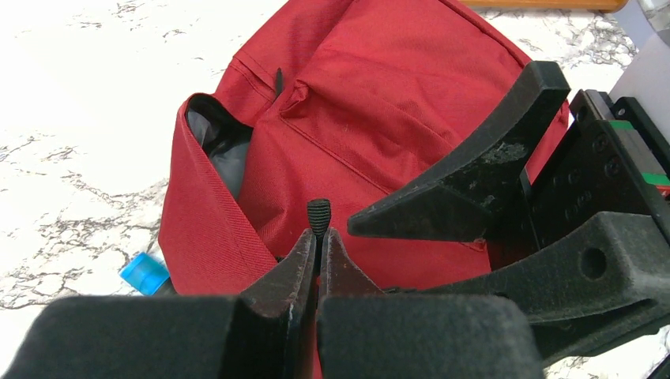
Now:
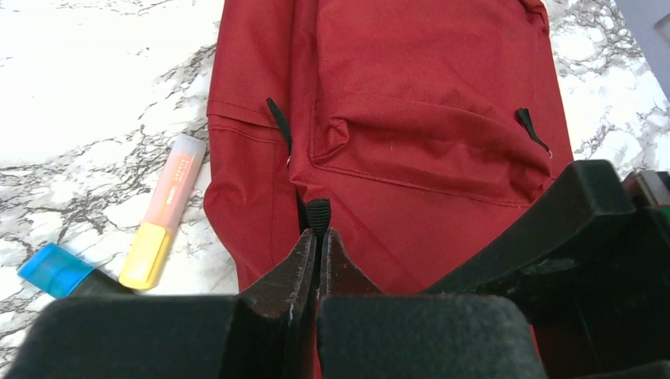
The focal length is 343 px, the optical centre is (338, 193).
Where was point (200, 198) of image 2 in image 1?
hidden
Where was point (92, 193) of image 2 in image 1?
hidden
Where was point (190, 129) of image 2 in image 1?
hidden
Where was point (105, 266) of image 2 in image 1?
hidden
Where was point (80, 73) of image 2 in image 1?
[167, 124]
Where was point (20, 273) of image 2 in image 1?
[120, 275]
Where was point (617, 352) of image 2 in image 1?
moved
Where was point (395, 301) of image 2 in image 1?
on the gripper
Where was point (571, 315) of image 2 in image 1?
moved
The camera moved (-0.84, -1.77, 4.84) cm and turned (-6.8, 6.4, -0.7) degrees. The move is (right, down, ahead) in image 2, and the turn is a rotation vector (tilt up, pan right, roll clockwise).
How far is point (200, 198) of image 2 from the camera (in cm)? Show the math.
Match in image 1: hidden, so can't triangulate
Depth by eye ~ 27.2 cm
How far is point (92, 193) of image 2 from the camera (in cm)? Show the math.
Match in image 1: hidden, so can't triangulate
Depth by eye ~ 24.7 cm
